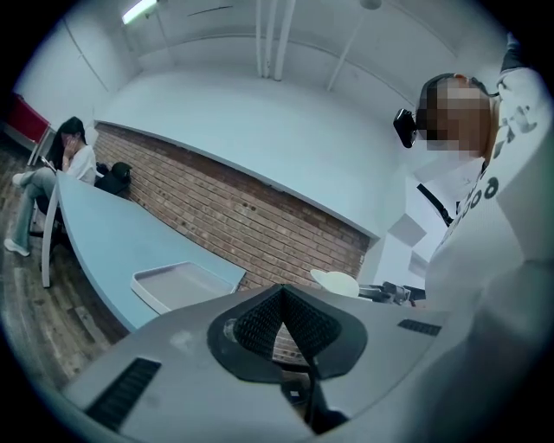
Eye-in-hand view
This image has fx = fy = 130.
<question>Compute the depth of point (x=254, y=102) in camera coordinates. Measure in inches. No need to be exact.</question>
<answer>41in.</answer>
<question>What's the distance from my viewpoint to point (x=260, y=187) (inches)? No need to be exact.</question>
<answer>42in.</answer>
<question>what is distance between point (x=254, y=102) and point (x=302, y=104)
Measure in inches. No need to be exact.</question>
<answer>20in.</answer>
